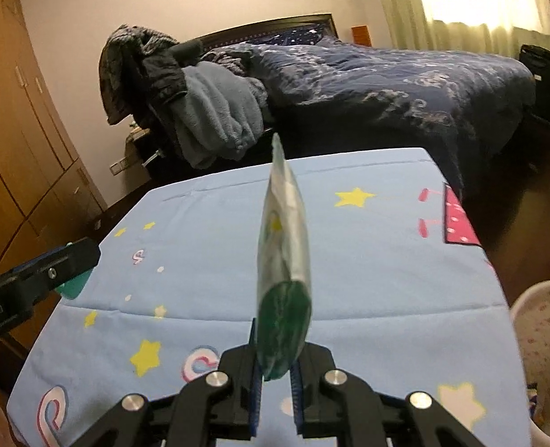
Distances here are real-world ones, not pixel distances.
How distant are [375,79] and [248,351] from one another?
0.786m

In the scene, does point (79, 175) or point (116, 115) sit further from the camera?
point (79, 175)

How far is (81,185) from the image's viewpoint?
4.574 feet

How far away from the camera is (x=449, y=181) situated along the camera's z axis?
0.536 metres

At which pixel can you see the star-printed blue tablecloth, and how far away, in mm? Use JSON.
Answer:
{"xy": [388, 271], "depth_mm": 220}

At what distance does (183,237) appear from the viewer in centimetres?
36.4

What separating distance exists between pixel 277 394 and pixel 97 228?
1.500 metres

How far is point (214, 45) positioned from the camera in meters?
1.950

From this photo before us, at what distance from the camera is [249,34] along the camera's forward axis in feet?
6.748

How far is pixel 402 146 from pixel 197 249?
52.3 cm

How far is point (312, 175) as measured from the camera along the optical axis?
0.405 meters

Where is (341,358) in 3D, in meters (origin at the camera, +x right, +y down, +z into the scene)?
(0.046, 0.093, 0.170)

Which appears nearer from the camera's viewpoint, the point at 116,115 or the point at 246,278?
the point at 246,278

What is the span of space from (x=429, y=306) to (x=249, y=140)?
30.40 inches

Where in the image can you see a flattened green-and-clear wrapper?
(282, 262)

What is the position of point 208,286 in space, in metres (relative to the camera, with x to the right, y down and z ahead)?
(-0.068, 0.063, 0.269)

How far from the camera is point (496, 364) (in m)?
0.122

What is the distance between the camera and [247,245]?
30.6cm

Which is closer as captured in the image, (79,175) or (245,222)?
(245,222)
